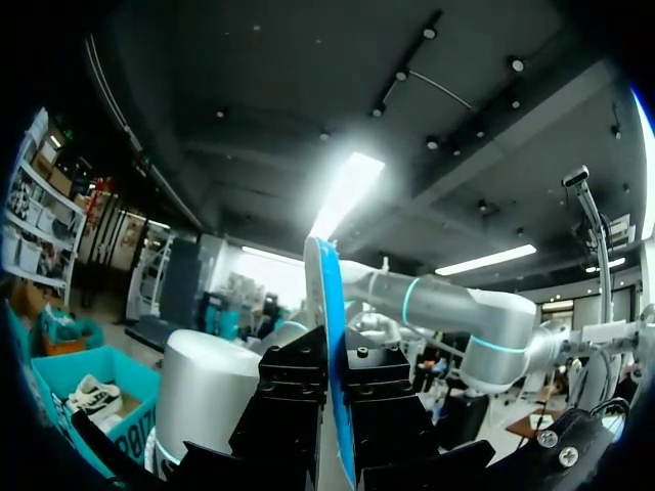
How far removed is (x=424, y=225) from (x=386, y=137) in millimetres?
1591

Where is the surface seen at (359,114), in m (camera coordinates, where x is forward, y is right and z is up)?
(1.643, 0.231, 1.226)

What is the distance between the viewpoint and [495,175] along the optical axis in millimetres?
1769

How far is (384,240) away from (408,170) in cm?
177.5

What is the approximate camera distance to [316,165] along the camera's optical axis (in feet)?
7.882

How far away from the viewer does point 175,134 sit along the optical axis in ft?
6.552

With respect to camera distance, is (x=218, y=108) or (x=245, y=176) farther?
(x=245, y=176)

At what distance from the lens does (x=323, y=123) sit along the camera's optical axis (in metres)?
1.817

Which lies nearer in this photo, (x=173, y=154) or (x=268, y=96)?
(x=268, y=96)

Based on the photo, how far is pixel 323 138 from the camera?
2004mm

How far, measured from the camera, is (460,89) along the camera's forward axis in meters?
1.095

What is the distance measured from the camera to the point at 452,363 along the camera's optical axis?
167.0cm

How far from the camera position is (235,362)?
0.126 meters

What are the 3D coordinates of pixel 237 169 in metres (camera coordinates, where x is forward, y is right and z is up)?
(2.615, -1.316, 1.128)

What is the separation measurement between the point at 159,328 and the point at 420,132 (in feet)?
8.692

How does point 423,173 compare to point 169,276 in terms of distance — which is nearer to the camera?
point 169,276

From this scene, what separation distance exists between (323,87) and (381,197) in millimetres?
1618
